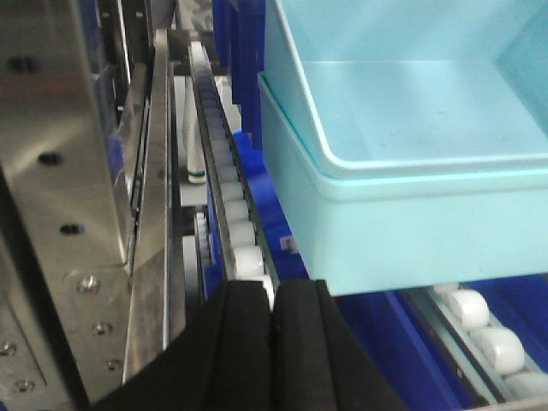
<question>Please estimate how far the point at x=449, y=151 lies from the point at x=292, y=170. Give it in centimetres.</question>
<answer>17.0 centimetres</answer>
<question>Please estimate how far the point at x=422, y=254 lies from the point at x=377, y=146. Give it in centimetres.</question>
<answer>12.5 centimetres</answer>
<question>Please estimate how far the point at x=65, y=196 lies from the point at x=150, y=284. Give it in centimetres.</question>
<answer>8.6 centimetres</answer>
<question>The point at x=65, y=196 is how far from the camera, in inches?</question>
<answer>9.0 inches</answer>
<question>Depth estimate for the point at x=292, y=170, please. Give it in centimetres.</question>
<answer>32.0 centimetres</answer>
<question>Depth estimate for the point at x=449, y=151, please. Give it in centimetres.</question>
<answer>39.4 centimetres</answer>
